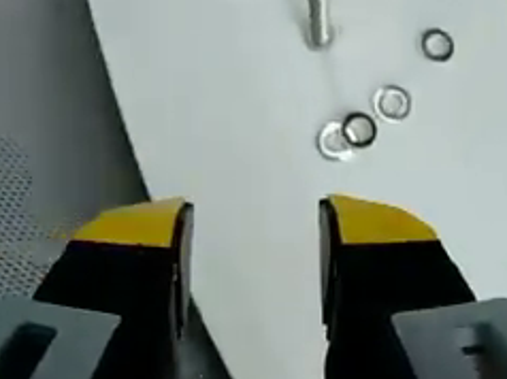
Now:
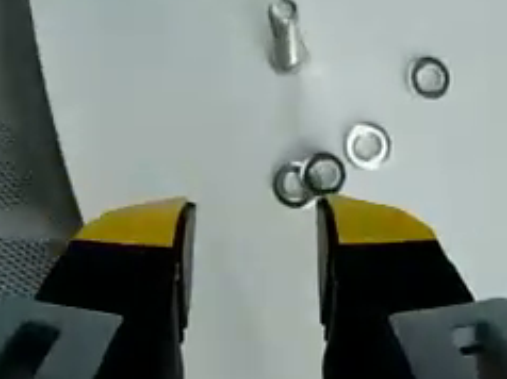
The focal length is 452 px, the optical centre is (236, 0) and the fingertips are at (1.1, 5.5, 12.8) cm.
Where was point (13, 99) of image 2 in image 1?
[72, 94]
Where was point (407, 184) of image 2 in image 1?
[429, 134]
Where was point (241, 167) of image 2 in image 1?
[285, 130]
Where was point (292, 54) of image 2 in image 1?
[324, 32]
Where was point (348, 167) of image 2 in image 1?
[377, 122]
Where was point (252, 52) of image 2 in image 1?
[288, 33]
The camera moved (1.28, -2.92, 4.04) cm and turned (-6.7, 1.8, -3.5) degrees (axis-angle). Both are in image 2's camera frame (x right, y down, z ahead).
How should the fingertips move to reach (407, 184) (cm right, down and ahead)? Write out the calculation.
In image 1: (429, 134)
Lens distortion: significant, but it mostly cancels in the depth
With the camera's turn undone = (429, 134) rotated by (6.7, -1.8, 3.5) degrees = (401, 87)
Disparity in y = 87 - 184 = -97 px
Pixels from centre = 87 - 0 = 87 px
Depth = (focal length · move down - pixels from centre · move ahead) / disparity = (452 · (-2.92) - 87 · 4.04) / (-97) = (-1319.84 - 351.48) / (-97) = -1671.32 / (-97) = 17.2 cm
Right of the camera ≈ 7.4 cm
Down from the camera ≈ 7.9 cm
From the fingertips = (right, down, depth) - fingertips = (7.4, 7.9, 17.2) - (1.1, 5.5, 12.8) = (6.3, 2.4, 4.4) cm
Is that point where the fingertips would close? no
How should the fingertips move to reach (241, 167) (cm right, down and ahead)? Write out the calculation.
In image 1: (285, 130)
Lens distortion: small
With the camera's turn undone = (285, 130) rotated by (6.7, -1.8, 3.5) degrees = (263, 76)
Disparity in y = 76 - 167 = -91 px
Pixels from centre = 76 - 0 = 76 px
Depth = (focal length · move down - pixels from centre · move ahead) / disparity = (452 · (-2.92) - 76 · 4.04) / (-91) = (-1319.84 - 307.04) / (-91) = -1626.88 / (-91) = 17.9 cm
Right of the camera ≈ 0.2 cm
Down from the camera ≈ 7.0 cm
From the fingertips = (right, down, depth) - fingertips = (0.2, 7.0, 17.9) - (1.1, 5.5, 12.8) = (-0.9, 1.5, 5.1) cm
Is that point where the fingertips would close? no
